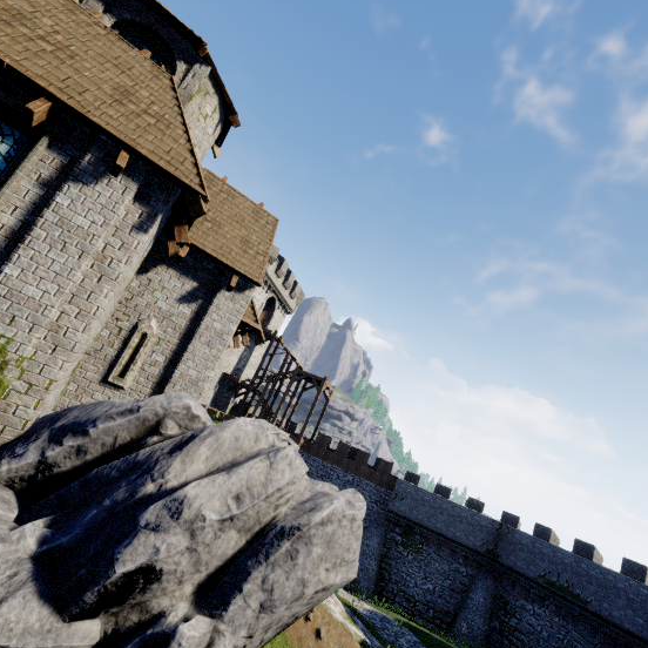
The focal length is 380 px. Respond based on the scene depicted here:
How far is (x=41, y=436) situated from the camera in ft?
20.2

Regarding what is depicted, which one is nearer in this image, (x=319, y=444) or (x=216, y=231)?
(x=216, y=231)

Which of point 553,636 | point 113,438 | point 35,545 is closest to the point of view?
point 35,545

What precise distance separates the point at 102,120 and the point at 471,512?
32441mm

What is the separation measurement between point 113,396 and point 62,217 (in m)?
4.81

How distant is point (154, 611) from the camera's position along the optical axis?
16.8 ft

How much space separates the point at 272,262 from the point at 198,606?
34.7 metres

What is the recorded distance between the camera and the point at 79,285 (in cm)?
688

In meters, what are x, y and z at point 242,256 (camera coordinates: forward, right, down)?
(11.43, -2.48, -2.04)

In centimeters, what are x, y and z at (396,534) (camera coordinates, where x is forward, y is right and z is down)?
(2973, 575, 1689)

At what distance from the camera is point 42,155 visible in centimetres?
679

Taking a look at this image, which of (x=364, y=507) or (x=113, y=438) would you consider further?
(x=364, y=507)

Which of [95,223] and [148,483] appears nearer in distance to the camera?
[148,483]

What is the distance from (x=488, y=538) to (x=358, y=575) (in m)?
10.2

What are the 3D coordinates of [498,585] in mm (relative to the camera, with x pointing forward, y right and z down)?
(26622, 12487, 18761)

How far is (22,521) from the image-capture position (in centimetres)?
558

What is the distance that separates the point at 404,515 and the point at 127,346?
89.5ft

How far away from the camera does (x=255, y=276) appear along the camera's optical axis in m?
11.3

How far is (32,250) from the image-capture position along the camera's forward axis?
6425mm

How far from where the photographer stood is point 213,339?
10728mm

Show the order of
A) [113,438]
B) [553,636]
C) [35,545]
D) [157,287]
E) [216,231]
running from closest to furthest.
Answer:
[35,545] → [113,438] → [157,287] → [216,231] → [553,636]

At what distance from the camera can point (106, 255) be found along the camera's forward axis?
281 inches

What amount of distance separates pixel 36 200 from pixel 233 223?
19.2ft
